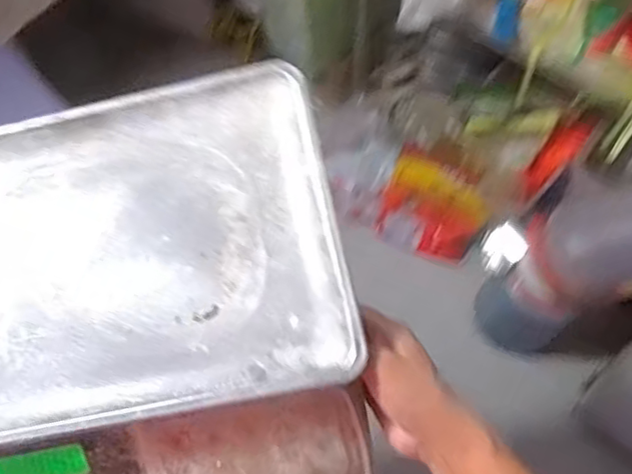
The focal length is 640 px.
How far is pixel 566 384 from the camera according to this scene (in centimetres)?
129.5

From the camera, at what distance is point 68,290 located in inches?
17.86

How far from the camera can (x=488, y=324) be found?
1.346m

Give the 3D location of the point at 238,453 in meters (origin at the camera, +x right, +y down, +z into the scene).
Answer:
(-0.056, 0.156, 0.446)

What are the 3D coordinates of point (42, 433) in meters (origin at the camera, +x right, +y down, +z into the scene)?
(-0.187, 0.135, 0.410)

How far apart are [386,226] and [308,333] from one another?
1.037m

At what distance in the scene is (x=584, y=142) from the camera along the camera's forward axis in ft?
4.133

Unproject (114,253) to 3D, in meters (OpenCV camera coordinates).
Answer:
(-0.152, 0.012, 0.463)

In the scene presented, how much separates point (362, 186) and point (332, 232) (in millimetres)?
975

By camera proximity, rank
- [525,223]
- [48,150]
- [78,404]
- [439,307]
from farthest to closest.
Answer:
[439,307]
[525,223]
[48,150]
[78,404]

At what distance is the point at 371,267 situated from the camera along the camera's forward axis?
1.508 metres

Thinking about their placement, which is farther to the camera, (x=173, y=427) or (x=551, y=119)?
(x=551, y=119)

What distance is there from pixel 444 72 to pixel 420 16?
0.460 meters

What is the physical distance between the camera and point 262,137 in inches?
18.93

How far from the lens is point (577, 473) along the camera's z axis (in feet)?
4.344

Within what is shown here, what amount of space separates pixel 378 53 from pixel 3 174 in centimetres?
111.1

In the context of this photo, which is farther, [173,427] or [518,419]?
[518,419]

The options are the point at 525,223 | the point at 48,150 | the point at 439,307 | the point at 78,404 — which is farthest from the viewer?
the point at 439,307

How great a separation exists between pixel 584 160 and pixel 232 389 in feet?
3.374

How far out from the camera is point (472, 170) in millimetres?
1304

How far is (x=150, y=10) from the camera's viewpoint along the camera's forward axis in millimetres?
1589

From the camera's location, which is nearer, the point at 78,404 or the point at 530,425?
the point at 78,404

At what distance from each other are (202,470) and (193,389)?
0.227ft
